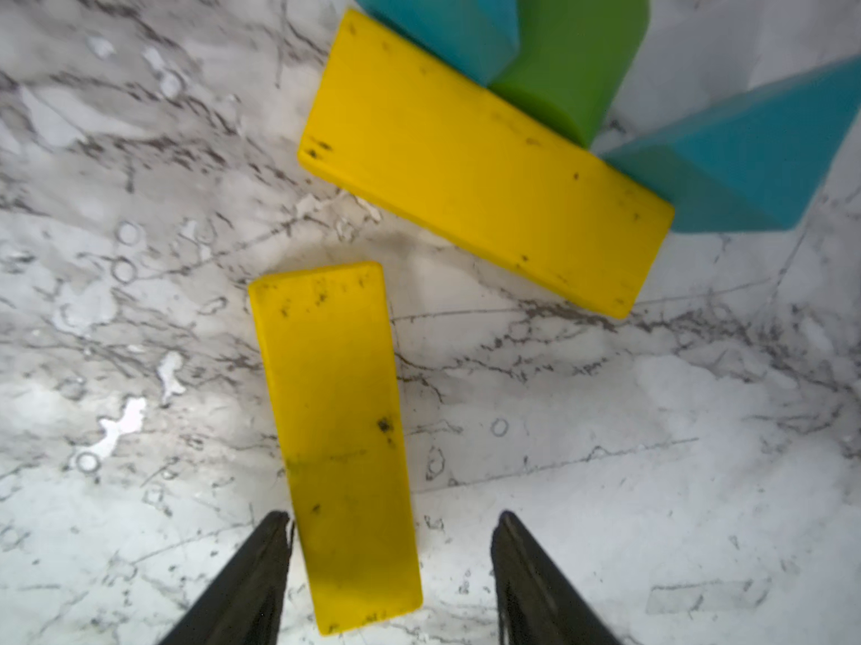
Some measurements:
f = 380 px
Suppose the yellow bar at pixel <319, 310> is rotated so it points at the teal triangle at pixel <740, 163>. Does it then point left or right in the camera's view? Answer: Right.
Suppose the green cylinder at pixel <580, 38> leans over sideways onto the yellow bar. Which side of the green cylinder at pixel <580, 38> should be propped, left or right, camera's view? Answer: Left.
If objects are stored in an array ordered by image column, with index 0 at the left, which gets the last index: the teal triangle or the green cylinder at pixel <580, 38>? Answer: The teal triangle.
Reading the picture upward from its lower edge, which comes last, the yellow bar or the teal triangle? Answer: The teal triangle.
